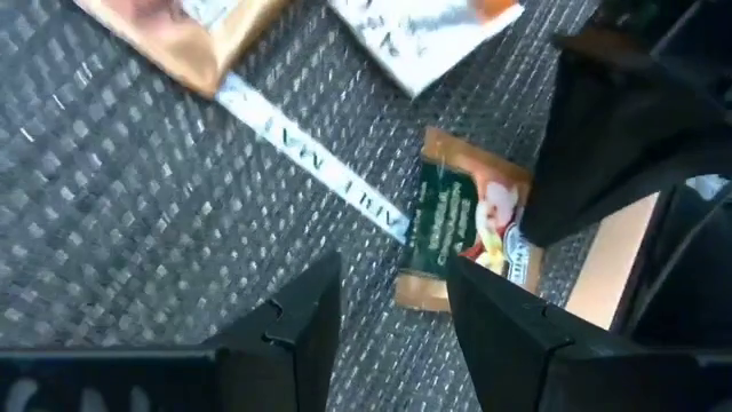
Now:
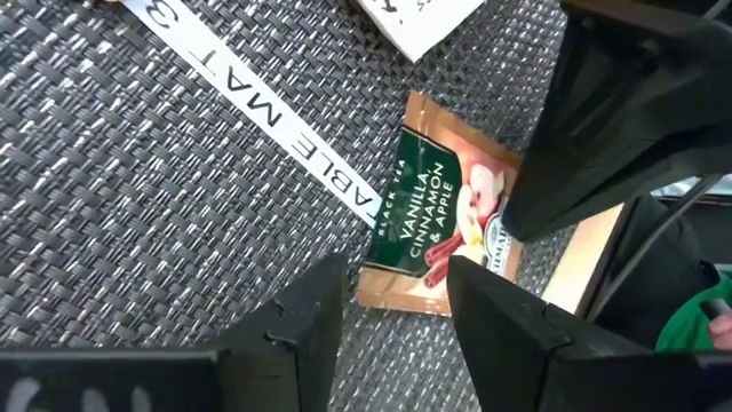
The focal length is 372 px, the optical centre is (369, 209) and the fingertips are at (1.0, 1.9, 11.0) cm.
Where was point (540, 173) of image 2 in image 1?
[547, 185]
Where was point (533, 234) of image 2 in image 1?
[547, 239]
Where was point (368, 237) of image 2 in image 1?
[400, 252]
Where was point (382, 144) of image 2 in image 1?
[406, 174]
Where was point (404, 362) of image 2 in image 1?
[441, 359]
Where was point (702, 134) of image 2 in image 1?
[684, 142]
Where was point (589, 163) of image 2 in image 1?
[587, 174]
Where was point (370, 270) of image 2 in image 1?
[404, 279]
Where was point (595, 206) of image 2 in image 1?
[603, 211]
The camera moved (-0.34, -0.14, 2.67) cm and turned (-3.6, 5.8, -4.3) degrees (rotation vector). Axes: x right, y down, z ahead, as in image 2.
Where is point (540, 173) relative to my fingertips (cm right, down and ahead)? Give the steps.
In image 1: (547, 185)
Lens distortion: small
With the camera's turn undone = (547, 185) rotated by (3.6, -5.8, 4.3) degrees = (506, 174)
Disparity in x = 506 - 540 = -34 px
Pixels from centre = 506 - 369 = 137 px
Depth = (focal length * move right - pixels from centre * move ahead) / disparity = (372 * (-0.34) - 137 * 2.67) / (-34) = (-126.48 - 365.79) / (-34) = -492.27 / (-34) = 14.5 cm
Right of the camera = (x - centre x) * depth / focal length = (540 - 369) * 14.5 / 372 = 6.7 cm
Down from the camera = (y - centre y) * depth / focal length = (173 - 209) * 14.5 / 372 = -1.4 cm
Offset = (right, down, depth) - fingertips = (6.7, -1.4, 14.5) - (1.0, 1.9, 11.0) = (5.7, -3.3, 3.5) cm
Would closing now pinch that exact spot? no
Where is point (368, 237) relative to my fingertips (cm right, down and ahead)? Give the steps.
In image 1: (400, 252)
Lens distortion: small
With the camera's turn undone = (400, 252) rotated by (3.6, -5.8, 4.3) degrees = (360, 229)
Disparity in x = 360 - 368 = -8 px, too small to triangulate
Depth ≈ 12.6 cm
Right of the camera = (x - centre x) * depth / focal length = (368 - 369) * 12.6 / 372 = 0.0 cm
Down from the camera = (y - centre y) * depth / focal length = (237 - 209) * 12.6 / 372 = 0.9 cm
Offset = (right, down, depth) - fingertips = (0.0, 0.9, 12.6) - (1.0, 1.9, 11.0) = (-1.0, -1.0, 1.6) cm
Would closing now pinch that exact spot? no
